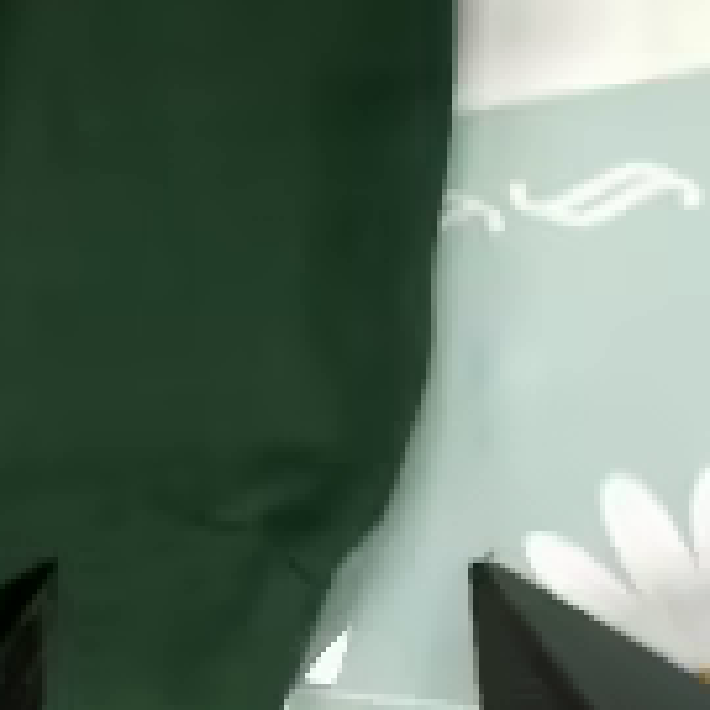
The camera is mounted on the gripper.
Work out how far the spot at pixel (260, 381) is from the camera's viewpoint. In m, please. 0.269 m
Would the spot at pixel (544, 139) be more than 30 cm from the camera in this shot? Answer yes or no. no
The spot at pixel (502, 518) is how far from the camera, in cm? 25.9 cm
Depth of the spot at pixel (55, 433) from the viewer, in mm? 300 mm
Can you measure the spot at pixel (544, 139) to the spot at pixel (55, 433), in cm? 14.6 cm
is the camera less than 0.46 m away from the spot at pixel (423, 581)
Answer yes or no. yes
